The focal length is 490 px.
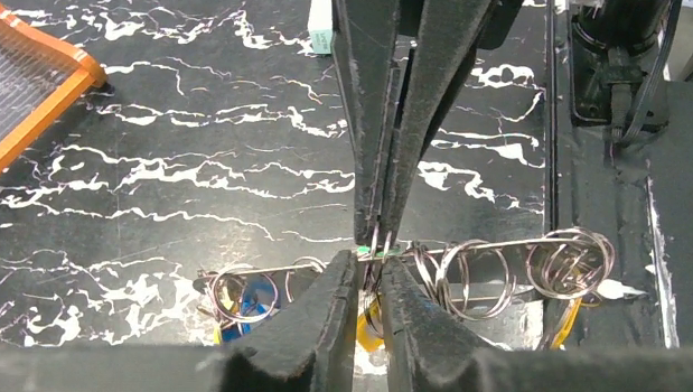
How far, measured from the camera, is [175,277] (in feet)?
1.151

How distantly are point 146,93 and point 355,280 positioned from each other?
392 mm

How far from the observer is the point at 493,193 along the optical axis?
1.135 feet

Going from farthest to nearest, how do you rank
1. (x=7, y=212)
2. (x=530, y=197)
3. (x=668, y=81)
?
(x=7, y=212) → (x=668, y=81) → (x=530, y=197)

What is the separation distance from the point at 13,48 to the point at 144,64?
138 millimetres

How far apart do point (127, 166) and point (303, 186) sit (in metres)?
0.154

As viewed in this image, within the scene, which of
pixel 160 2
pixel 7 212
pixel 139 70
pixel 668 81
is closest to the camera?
pixel 668 81

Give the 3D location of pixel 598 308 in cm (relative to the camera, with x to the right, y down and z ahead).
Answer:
(16.0, 7.1, 29.6)

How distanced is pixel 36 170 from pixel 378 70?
1.328ft

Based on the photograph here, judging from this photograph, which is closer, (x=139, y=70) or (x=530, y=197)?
(x=530, y=197)

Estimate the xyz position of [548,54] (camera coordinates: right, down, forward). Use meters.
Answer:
(0.171, -0.120, 0.402)

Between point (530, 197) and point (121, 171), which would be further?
point (121, 171)

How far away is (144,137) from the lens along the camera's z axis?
0.423 metres

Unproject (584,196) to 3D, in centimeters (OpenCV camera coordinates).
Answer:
(17.1, 0.0, 33.6)

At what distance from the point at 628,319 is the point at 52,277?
401 millimetres

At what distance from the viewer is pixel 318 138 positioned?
1.293ft

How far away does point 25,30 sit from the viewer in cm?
45.0

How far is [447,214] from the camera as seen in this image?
0.343 m

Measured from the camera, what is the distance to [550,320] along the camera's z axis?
0.296 m

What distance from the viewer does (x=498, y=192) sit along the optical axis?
345 mm

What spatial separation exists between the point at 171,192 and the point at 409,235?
191mm

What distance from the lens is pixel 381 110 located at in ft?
0.414

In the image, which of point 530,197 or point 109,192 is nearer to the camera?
point 530,197
